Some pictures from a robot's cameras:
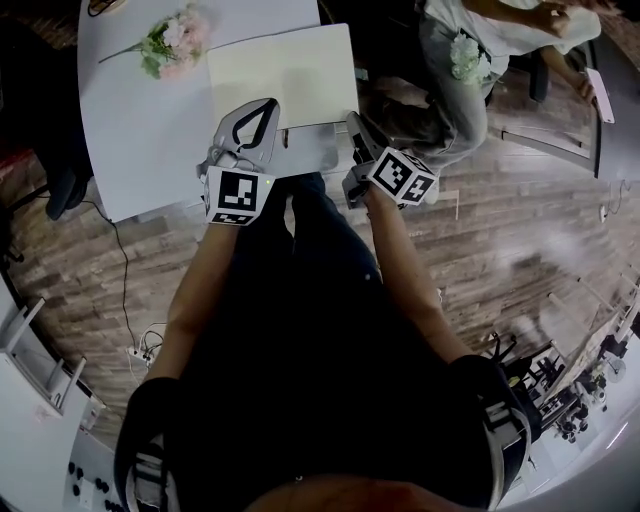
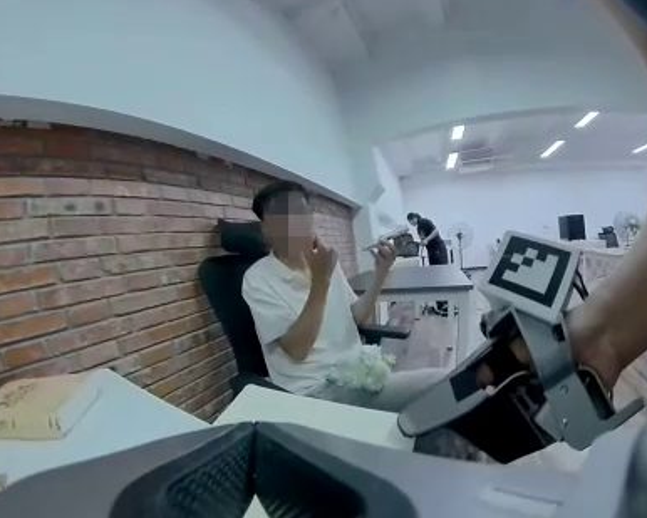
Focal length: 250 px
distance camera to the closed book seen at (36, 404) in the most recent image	18.8 cm
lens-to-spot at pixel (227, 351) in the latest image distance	91.5 cm
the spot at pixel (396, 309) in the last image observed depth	376.6 cm
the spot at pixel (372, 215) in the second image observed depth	291.7 cm
